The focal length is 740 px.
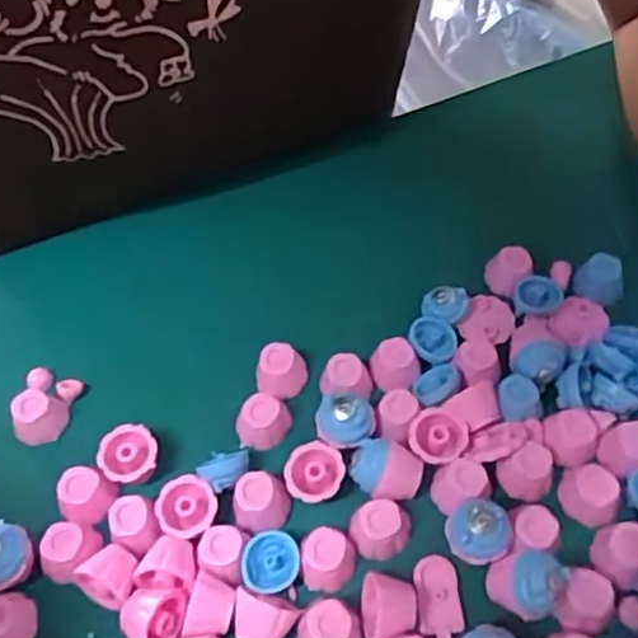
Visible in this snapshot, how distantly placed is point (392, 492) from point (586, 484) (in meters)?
0.066

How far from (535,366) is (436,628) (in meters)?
0.097

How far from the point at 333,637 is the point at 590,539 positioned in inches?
3.68

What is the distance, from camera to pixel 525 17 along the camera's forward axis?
0.831 metres

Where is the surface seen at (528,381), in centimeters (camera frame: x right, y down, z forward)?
(7.7, 2.3, 27.1)

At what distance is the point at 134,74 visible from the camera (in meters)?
0.260

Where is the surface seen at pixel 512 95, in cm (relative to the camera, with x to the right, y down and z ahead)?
(9.7, -11.1, 36.0)

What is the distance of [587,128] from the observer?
339mm

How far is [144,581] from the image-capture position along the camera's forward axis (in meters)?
0.249

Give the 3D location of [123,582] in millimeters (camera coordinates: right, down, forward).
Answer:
(-63, 85, 245)

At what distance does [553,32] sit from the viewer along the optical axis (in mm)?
816

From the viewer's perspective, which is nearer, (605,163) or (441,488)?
(441,488)

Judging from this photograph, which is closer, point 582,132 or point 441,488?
point 441,488

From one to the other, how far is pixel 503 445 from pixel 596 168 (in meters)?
0.154

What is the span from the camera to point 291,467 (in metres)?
0.262

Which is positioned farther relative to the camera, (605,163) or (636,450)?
(605,163)

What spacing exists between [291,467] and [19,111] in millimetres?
156

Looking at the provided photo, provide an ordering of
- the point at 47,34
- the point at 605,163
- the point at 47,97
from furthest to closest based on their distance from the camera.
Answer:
the point at 605,163
the point at 47,97
the point at 47,34

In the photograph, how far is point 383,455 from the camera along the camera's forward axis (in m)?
0.255

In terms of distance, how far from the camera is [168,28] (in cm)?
24.8

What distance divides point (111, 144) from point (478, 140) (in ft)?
0.600

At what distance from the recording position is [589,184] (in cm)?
33.9

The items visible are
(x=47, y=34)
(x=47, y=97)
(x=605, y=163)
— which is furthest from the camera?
(x=605, y=163)
